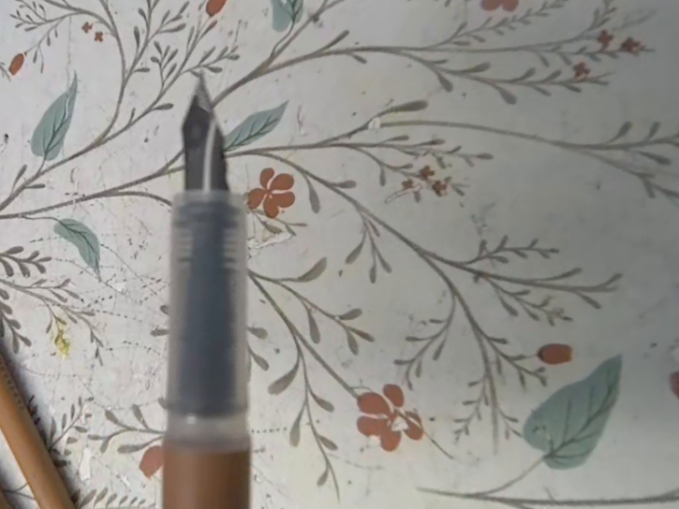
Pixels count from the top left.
the depth at the surface at 294,422? around 20.1 centimetres
Where along the depth axis is the surface at 532,101, counting from the camera? around 20.1 centimetres
closest to cam between the surface at 471,423 and the surface at 15,17? the surface at 471,423
Guess how far the surface at 436,211 is from the lens. around 20.2 centimetres
